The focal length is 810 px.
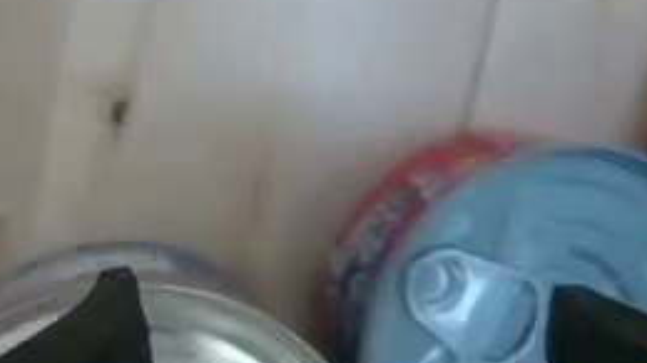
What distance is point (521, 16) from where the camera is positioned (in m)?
0.19

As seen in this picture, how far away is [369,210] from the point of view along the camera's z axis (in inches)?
6.85

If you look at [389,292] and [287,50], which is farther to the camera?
[287,50]

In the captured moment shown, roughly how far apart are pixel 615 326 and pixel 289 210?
3.75 inches

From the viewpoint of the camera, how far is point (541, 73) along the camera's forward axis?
7.49 inches

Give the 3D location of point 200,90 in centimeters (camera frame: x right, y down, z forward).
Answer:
(-2.6, -1.9, 16.8)

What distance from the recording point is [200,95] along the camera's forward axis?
16.8 centimetres

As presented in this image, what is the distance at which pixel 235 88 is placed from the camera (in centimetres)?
17.0

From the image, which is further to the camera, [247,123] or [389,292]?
[247,123]

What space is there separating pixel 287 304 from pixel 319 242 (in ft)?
0.05

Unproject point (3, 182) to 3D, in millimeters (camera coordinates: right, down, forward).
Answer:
(-64, 0, 159)

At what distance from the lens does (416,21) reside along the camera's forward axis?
0.18 meters

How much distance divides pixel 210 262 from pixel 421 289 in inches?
1.87

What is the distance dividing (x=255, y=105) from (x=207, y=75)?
0.01 metres

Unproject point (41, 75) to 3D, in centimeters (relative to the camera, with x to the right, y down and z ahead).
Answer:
(-5.6, -2.1, 15.8)

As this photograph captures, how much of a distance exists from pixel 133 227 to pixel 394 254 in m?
0.06

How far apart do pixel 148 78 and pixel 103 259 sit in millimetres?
38

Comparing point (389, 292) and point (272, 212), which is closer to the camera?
point (389, 292)

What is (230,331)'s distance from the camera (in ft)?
0.44

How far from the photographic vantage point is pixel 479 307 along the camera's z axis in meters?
0.16

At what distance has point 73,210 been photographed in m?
0.16
